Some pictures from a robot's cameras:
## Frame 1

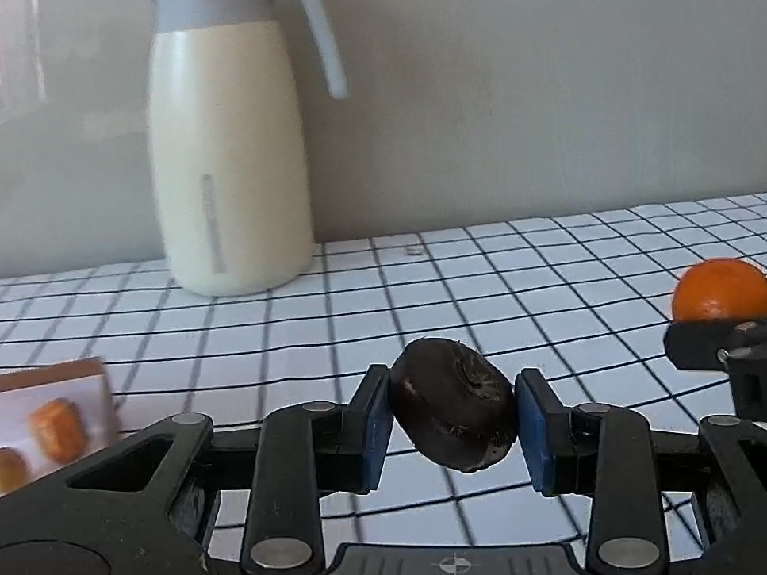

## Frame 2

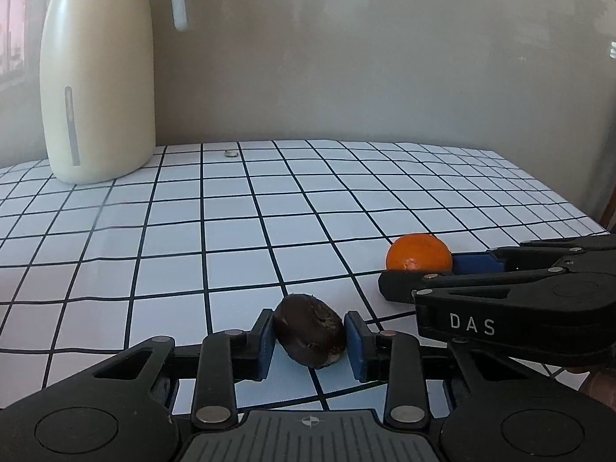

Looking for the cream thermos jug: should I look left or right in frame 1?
Left.
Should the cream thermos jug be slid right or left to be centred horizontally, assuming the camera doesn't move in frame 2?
Right.
